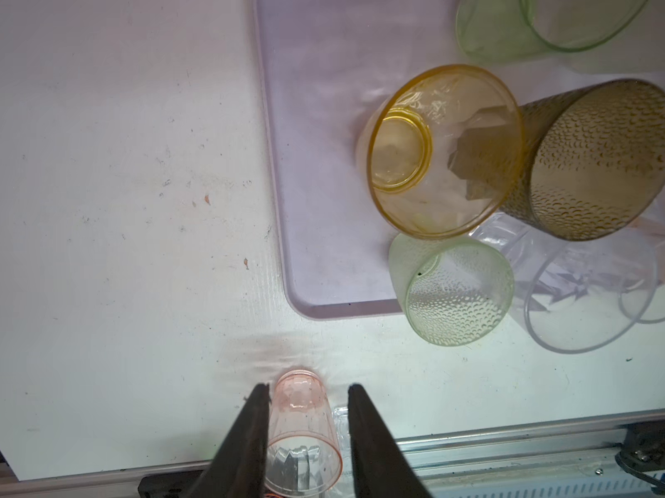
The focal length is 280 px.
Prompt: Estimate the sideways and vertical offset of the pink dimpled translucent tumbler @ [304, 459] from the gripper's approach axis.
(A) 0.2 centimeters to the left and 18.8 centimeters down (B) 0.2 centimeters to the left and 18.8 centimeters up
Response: (A)

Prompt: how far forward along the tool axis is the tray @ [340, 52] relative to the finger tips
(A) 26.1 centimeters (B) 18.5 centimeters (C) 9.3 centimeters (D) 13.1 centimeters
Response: (B)

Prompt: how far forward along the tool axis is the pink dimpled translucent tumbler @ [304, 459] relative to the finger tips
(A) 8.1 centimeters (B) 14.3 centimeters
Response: (A)

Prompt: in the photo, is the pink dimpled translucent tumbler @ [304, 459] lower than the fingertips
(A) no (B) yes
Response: (B)

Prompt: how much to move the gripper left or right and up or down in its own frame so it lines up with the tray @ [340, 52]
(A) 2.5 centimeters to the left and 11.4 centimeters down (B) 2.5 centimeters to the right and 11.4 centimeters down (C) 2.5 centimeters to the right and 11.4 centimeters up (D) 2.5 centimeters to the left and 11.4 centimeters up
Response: (C)

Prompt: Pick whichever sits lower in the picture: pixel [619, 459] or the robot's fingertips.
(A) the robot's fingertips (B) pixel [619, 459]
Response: (B)

